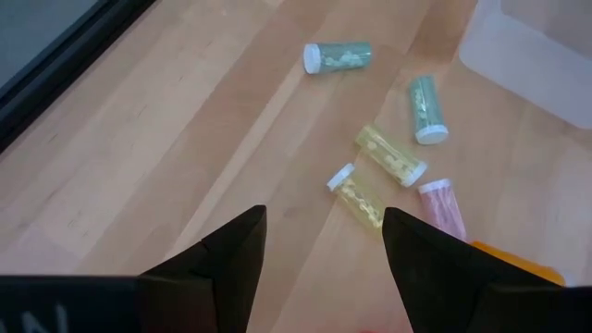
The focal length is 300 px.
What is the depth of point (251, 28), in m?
0.29
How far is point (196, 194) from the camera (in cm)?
23.5
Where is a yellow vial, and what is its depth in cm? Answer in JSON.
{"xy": [346, 185], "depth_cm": 24.0}
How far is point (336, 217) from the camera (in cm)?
24.8
